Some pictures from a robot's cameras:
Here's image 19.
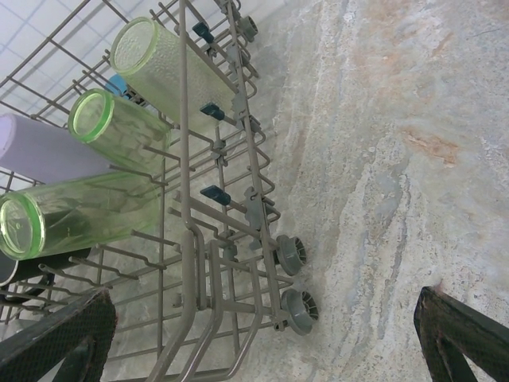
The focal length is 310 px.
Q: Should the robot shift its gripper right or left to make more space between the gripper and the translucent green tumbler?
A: Right.
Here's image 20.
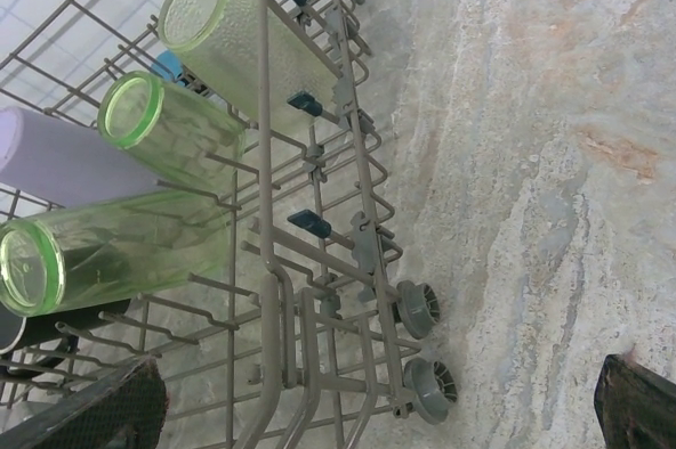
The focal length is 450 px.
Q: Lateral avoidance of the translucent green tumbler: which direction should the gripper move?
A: Right.
